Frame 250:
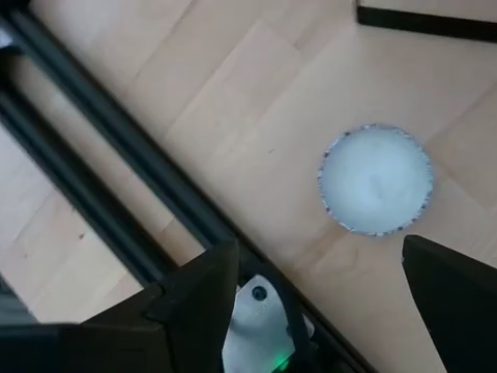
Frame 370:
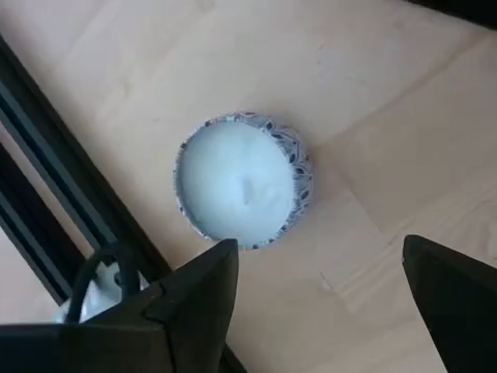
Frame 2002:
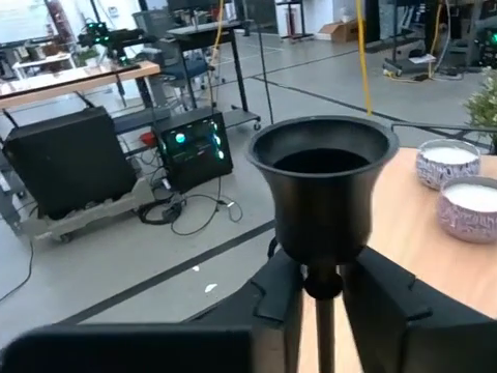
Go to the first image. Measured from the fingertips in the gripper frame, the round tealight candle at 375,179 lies 1.4 in right, 0.0 in up and 2.7 in forward.
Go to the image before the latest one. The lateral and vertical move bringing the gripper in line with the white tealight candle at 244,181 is 1.1 in left and 0.4 in up.
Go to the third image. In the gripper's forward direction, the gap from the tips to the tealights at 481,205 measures 6.0 in.
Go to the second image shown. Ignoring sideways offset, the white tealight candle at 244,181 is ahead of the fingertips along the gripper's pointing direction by 1.6 in.
